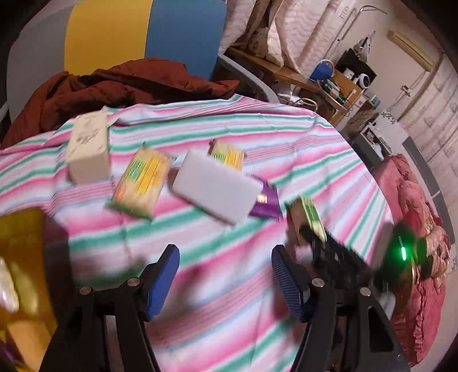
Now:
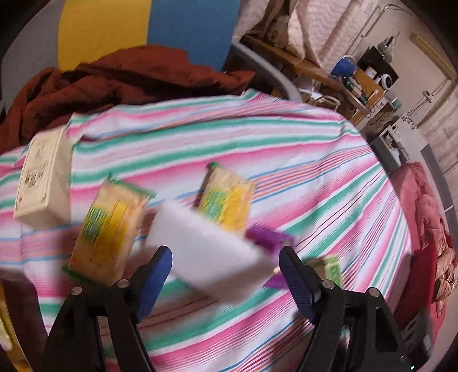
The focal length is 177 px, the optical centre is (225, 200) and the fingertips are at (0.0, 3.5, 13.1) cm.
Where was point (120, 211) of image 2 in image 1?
[155, 163]
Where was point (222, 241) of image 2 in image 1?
[231, 173]
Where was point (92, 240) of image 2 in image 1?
[135, 179]
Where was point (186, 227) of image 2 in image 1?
[205, 163]
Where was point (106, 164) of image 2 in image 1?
[136, 140]
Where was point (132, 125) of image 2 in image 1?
[154, 116]
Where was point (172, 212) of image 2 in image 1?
[196, 155]
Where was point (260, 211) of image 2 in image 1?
[249, 169]
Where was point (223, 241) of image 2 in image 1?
[231, 173]
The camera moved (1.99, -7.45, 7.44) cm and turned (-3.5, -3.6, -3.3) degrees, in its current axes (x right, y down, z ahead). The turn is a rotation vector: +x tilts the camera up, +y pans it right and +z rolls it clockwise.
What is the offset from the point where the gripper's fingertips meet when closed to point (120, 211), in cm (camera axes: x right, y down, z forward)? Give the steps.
In image 1: (155, 163)
Lens distortion: too large to triangulate
Estimated depth ≈ 13.5 cm
Right of the camera ≈ -9.1 cm
Down from the camera ≈ 1.0 cm
Offset = (right, down, depth) - fingertips = (-9.1, 1.0, 13.5) - (0.0, 3.5, 13.1) = (-9.1, -2.5, 0.4) cm
Would the fingertips close on that exact spot? no
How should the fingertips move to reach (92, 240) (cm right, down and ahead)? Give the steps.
In image 1: (135, 179)
Lens distortion: too large to triangulate
Estimated depth ≈ 11.4 cm
Right of the camera ≈ -11.0 cm
Down from the camera ≈ 3.3 cm
Offset = (right, down, depth) - fingertips = (-11.0, 3.3, 11.4) - (0.0, 3.5, 13.1) = (-11.0, -0.2, -1.7) cm
Would the fingertips close on that exact spot? no
